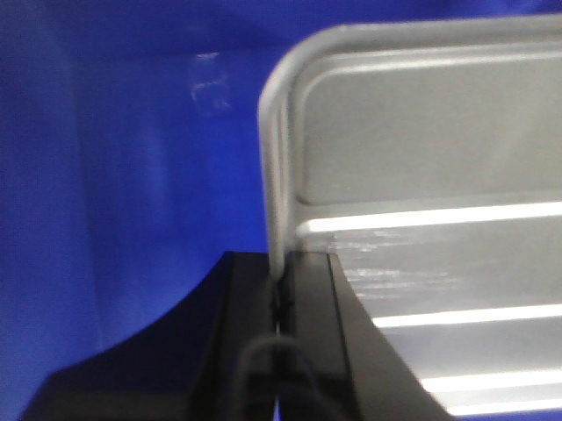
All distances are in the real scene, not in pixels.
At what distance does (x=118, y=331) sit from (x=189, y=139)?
144mm

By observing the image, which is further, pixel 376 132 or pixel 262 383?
pixel 376 132

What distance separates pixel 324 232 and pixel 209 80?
0.21 m

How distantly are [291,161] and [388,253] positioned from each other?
63 millimetres

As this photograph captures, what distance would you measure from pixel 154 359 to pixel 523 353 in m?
0.19

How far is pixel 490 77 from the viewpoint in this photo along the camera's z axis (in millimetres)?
121

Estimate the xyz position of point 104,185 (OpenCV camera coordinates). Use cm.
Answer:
(-12.9, -0.4, 33.9)

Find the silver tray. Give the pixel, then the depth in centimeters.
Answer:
(421, 202), 15.6 centimeters

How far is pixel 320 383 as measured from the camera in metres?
0.07

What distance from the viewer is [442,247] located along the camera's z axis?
17.0cm

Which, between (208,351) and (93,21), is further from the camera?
(93,21)

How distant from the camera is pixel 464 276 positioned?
0.18 meters

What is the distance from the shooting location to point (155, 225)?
328mm

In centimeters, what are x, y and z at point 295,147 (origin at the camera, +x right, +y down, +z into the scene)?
(0.7, -1.3, 12.8)

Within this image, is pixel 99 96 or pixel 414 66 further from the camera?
pixel 99 96

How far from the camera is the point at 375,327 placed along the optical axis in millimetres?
83

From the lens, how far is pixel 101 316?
0.29 m

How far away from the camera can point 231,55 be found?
1.066 ft
